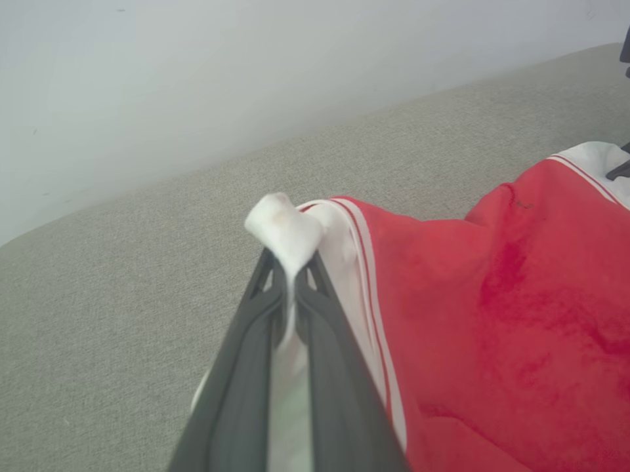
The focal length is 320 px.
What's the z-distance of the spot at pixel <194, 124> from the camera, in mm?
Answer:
Approximately 530 millimeters.
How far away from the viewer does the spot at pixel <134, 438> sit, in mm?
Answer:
Approximately 210 millimeters.
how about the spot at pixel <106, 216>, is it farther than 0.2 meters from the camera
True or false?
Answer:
True.
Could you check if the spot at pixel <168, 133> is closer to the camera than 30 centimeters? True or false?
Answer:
False.
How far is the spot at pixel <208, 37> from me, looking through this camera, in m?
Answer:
Approximately 0.445 meters.
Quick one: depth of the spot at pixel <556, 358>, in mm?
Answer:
Approximately 199 millimeters.
